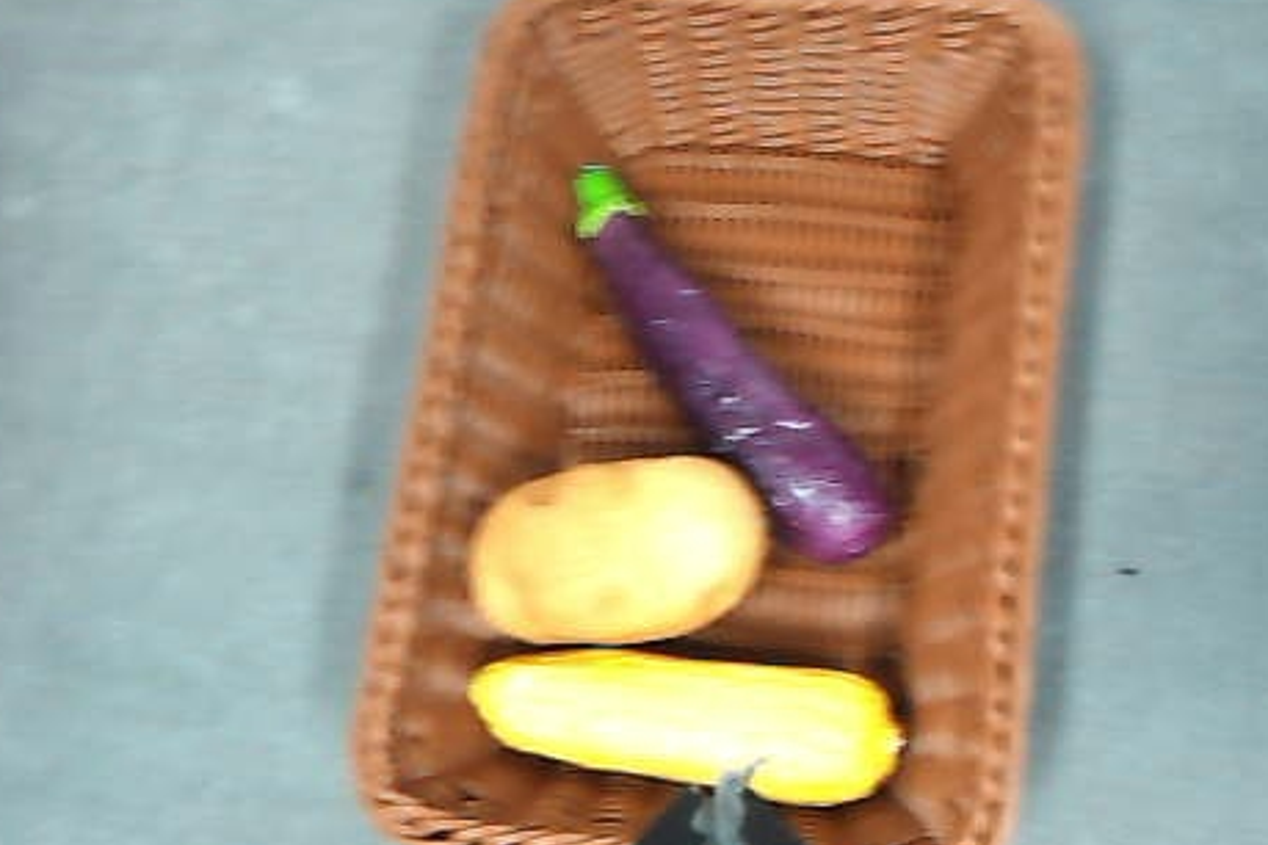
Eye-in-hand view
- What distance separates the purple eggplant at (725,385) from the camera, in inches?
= 15.5
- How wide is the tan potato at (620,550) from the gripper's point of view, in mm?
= 56
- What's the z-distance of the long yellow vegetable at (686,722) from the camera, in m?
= 0.375
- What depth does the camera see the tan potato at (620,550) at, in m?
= 0.367
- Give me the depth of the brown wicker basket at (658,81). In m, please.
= 0.436
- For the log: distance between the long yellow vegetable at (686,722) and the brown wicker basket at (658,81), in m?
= 0.226
